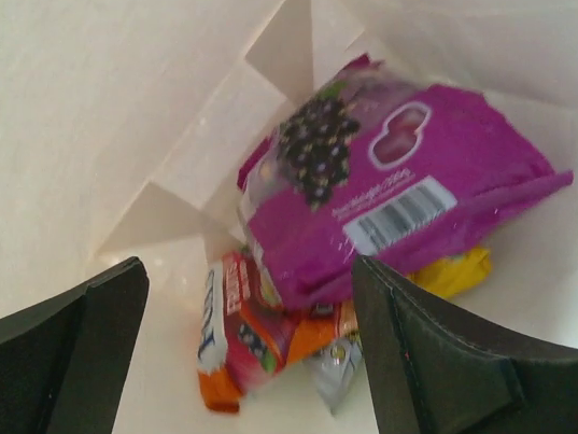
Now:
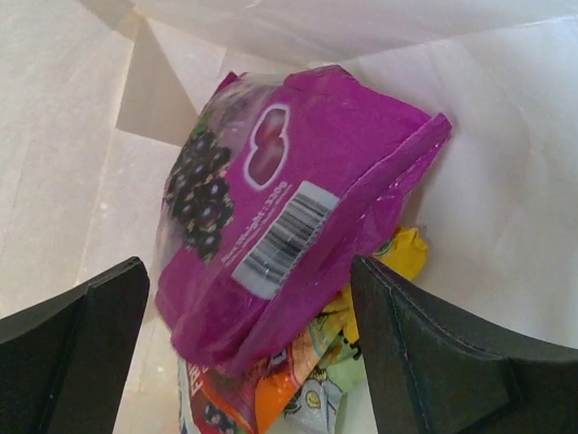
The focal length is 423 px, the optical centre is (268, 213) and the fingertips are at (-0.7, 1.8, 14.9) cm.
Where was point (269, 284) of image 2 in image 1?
[370, 246]
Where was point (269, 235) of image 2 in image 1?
[388, 208]
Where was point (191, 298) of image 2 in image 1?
[291, 232]
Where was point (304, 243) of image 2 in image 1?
[413, 225]
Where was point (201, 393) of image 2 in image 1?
[238, 313]
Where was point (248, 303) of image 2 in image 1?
[347, 254]
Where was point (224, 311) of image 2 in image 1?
[323, 253]
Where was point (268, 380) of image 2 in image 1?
[311, 323]
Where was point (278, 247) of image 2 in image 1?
[392, 220]
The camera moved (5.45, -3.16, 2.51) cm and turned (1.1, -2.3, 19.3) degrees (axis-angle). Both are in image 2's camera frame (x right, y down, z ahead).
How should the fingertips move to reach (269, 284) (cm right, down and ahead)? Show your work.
Same point in image 1: (370, 246)
Lens distortion: small
With the camera's turn undone = (370, 246) rotated by (-1.1, 2.3, -19.3) degrees = (395, 216)
Shift in x = 395 − 269 = 126 px
Pixels from centre = 395 − 268 = 127 px
Depth = (focal length × move right − pixels from centre × move ahead) ÷ shift = (423 × 5.45 − 127 × 2.51) ÷ 126 = (2305.35 − 318.77) ÷ 126 = 1986.58 ÷ 126 = 15.8 cm
Right of the camera = (x − centre x) × depth ÷ focal length = (269 − 268) × 15.8 ÷ 423 = 0.0 cm
Down from the camera = (y − centre y) × depth ÷ focal length = (284 − 213) × 15.8 ÷ 423 = 2.7 cm
Offset = (right, down, depth) − fingertips = (0.0, 2.7, 15.8) − (-0.7, 1.8, 14.9) = (0.7, 0.9, 0.9) cm
If I closed now, would that point be between the fingertips? maybe
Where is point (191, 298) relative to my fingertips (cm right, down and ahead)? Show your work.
Same point in image 1: (291, 232)
Lens distortion: small
With the camera's turn undone = (291, 232) rotated by (-1.1, 2.3, -19.3) degrees = (314, 229)
Shift in x = 314 − 191 = 123 px
Pixels from centre = 314 − 268 = 46 px
Depth = (focal length × move right − pixels from centre × move ahead) ÷ shift = (423 × 5.45 − 46 × 2.51) ÷ 123 = (2305.35 − 115.46) ÷ 123 = 2189.89 ÷ 123 = 17.8 cm
Right of the camera = (x − centre x) × depth ÷ focal length = (191 − 268) × 17.8 ÷ 423 = -3.2 cm
Down from the camera = (y − centre y) × depth ÷ focal length = (298 − 213) × 17.8 ÷ 423 = 3.6 cm
Offset = (right, down, depth) − fingertips = (-3.2, 3.6, 17.8) − (-0.7, 1.8, 14.9) = (-2.5, 1.8, 2.9) cm
If I closed now, would that point be between the fingertips? no
